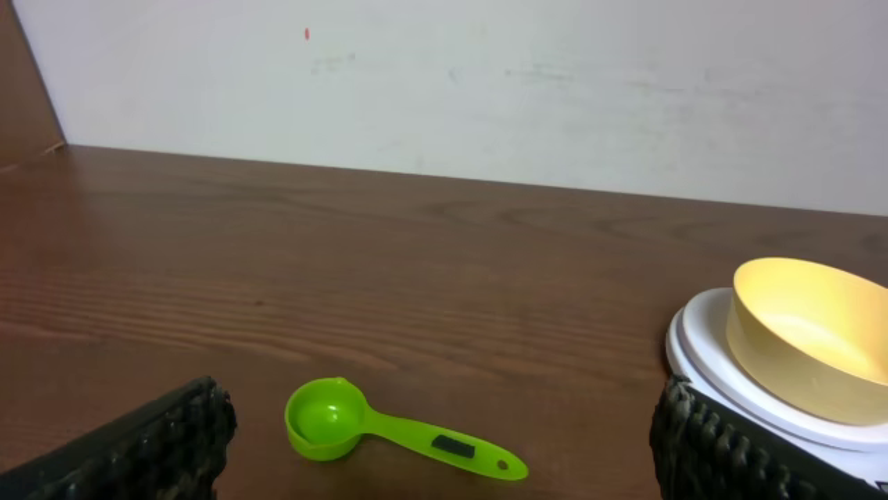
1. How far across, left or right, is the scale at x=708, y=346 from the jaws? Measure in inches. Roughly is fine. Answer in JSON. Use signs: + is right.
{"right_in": 7}
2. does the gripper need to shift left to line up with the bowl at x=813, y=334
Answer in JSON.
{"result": false}
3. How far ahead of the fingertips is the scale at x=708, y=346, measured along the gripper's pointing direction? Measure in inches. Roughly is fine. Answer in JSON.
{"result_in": 7}
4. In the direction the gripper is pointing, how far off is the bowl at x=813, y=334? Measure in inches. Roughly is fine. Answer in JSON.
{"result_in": 7}
